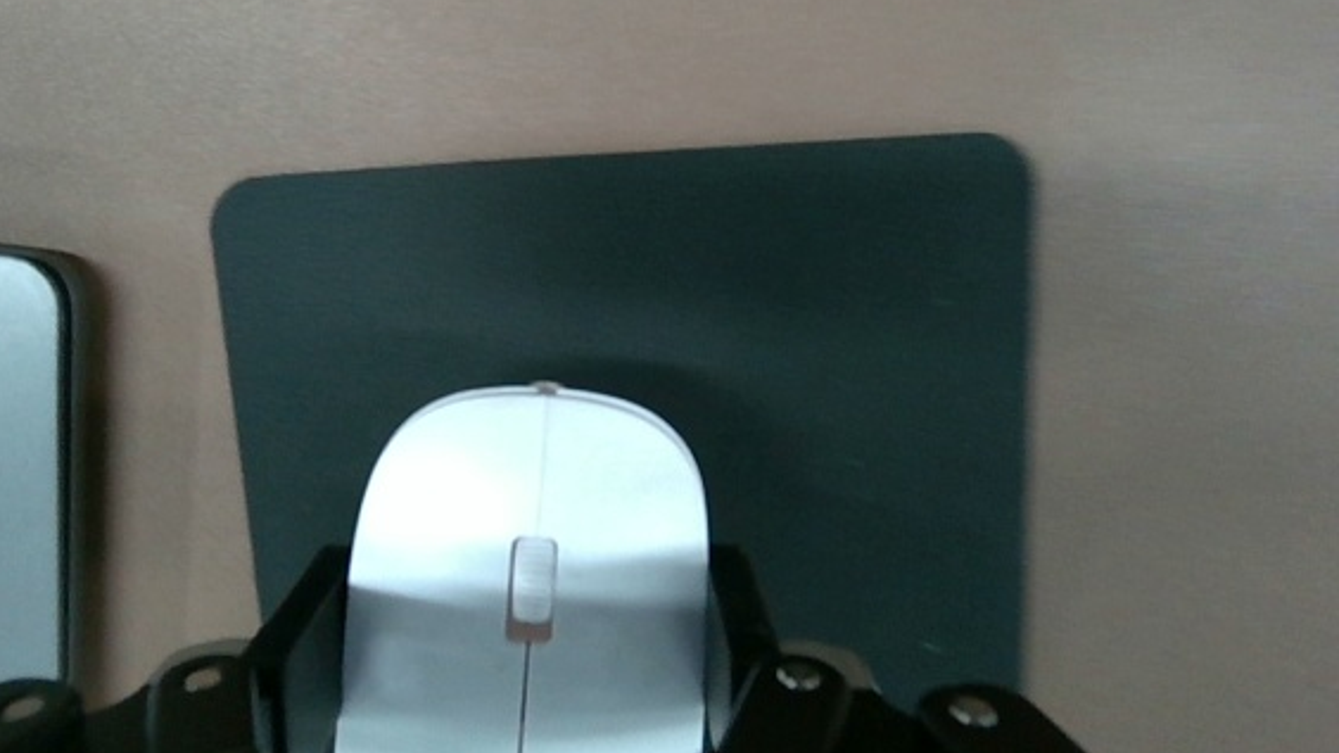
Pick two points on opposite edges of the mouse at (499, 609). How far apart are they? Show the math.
Real span: about 5.5 cm
Edge pixels: (347, 609), (706, 609)
Span in the image = 706 - 347 = 359 px
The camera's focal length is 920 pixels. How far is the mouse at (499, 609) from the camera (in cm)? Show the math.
Distance from the camera = focal length * real span / span in the image = 920 * 5.5 / 359 = 14.1 cm
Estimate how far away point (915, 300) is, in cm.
17.7
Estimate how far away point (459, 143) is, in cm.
17.7
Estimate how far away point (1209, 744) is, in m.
0.19
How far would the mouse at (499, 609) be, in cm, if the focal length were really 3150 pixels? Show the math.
Distance from the camera = focal length * real span / span in the image = 3150 * 5.5 / 359 = 48.3 cm
